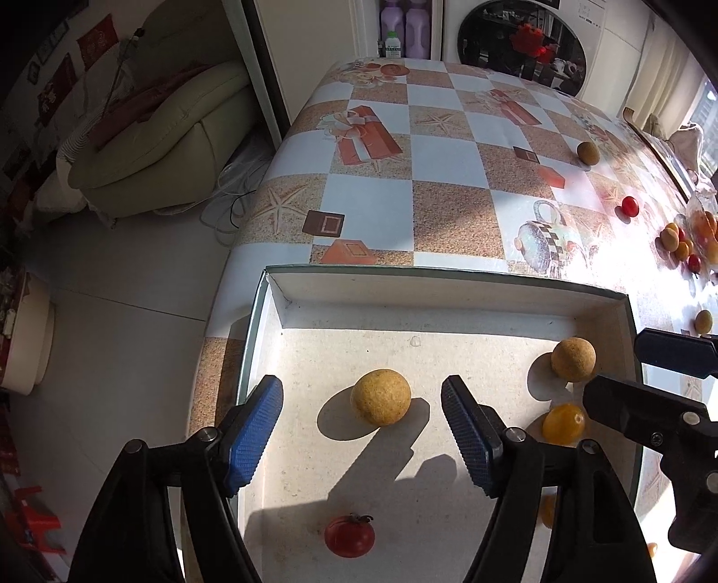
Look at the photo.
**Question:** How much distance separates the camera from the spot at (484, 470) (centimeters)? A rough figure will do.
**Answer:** 7

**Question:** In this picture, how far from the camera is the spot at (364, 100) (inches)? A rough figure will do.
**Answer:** 10

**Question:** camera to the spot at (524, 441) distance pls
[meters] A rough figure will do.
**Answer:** 0.07

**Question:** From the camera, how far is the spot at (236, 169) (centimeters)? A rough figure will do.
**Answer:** 102

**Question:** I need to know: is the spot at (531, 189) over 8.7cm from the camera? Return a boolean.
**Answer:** True

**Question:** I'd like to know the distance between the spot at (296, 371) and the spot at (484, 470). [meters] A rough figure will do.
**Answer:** 0.10

